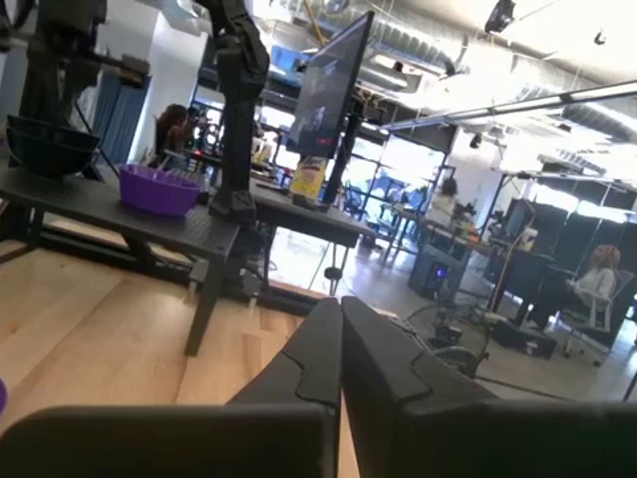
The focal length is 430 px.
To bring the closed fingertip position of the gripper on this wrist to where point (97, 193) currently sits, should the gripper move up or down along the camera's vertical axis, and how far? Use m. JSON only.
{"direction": "up", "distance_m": 0.083}

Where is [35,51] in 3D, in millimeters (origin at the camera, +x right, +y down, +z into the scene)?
(-312, -207, 461)

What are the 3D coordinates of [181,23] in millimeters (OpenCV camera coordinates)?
(-1305, -2047, 4058)

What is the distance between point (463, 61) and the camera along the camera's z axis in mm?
3907

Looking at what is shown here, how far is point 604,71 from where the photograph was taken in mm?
3784

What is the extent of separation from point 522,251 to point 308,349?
4.24m

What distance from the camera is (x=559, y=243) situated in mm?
3896

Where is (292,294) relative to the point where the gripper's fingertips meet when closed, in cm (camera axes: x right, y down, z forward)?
(-5.6, 8.6, 72.0)

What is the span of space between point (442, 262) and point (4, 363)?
153.69 inches

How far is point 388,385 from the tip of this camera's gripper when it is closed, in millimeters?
43

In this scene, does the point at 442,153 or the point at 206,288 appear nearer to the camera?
the point at 206,288

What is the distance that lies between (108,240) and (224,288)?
23.3cm

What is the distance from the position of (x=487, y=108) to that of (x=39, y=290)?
4.42 metres

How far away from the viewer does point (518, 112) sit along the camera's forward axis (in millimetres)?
4165

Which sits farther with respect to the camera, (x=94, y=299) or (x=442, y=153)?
(x=442, y=153)

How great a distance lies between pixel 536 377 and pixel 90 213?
130.05 inches

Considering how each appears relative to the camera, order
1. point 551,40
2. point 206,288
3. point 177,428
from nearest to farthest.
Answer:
point 177,428, point 206,288, point 551,40

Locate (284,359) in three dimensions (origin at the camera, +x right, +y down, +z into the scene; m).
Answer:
(-0.006, 0.020, 0.071)

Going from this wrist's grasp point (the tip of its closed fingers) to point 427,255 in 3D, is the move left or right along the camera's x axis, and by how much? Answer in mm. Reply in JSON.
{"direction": "right", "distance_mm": 1004}

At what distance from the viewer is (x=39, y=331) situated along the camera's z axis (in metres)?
0.47

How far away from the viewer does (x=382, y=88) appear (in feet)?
14.83

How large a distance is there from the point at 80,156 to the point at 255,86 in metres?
0.27

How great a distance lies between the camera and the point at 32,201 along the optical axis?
1.514 ft

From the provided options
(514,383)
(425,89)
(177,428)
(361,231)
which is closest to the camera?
(177,428)

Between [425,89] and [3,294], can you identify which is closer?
[3,294]

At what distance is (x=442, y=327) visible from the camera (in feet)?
9.95

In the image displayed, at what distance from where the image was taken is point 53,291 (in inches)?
22.29
